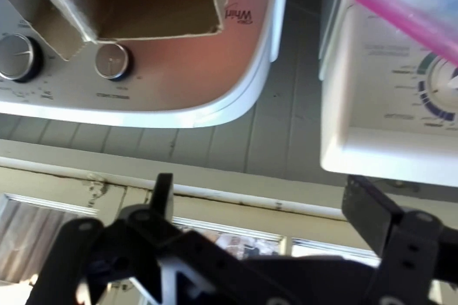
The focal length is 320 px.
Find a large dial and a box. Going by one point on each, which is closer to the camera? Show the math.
Large dial: at (18, 54), depth: about 45.8 cm
Box: at (74, 19), depth: about 25.1 cm
Depths: 25.1 < 45.8
Closer to the camera: box
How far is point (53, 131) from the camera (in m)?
0.77
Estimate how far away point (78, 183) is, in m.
0.71
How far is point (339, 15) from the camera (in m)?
0.42
